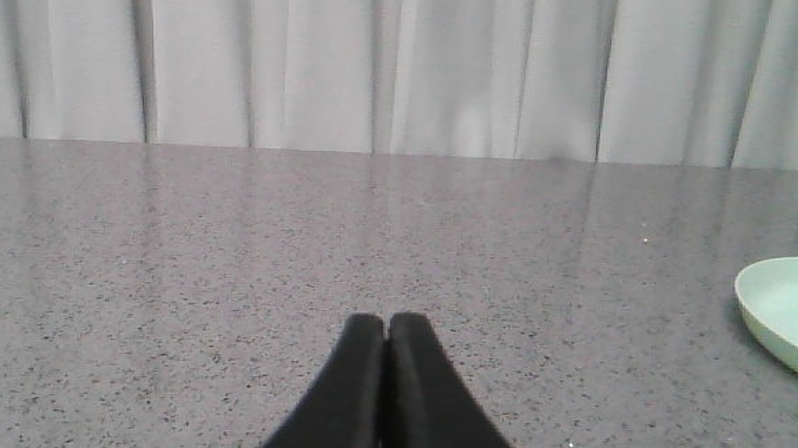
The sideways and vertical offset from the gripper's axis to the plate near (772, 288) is 11.0 inches right and 6.5 inches down.
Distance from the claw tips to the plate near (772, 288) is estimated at 17.0 inches.
